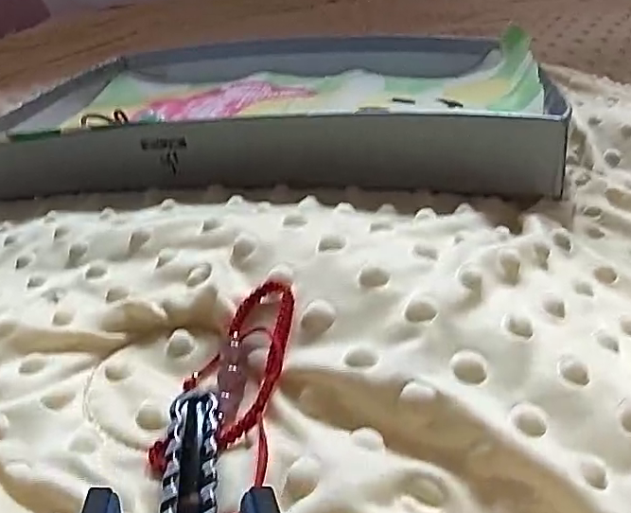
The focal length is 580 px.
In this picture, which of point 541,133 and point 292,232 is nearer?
point 292,232

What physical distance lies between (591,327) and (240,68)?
394 millimetres

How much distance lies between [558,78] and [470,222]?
0.27 metres

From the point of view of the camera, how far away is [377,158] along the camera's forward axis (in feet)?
0.80

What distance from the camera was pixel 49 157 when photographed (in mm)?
278

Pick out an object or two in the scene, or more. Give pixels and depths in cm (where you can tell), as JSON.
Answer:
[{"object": "black-and-white braided bracelet", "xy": [192, 510]}, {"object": "red string bracelet", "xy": [249, 344]}, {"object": "blanket", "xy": [594, 477], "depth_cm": 11.7}]

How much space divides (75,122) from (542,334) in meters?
0.39

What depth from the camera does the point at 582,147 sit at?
0.29m

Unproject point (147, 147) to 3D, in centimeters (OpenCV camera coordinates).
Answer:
(-7.7, -5.3, 26.4)

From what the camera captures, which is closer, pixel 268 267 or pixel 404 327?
pixel 404 327

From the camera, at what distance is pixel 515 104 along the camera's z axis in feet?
1.11

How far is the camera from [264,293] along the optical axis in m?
0.17

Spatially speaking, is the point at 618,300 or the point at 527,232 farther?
the point at 527,232

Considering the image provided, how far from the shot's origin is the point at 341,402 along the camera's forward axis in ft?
0.48

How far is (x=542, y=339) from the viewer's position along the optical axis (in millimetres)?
154

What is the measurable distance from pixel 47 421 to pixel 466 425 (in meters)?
0.11

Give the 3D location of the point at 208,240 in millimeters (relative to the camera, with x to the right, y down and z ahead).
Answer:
(-37, -6, 203)

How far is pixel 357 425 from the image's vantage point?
0.14 meters
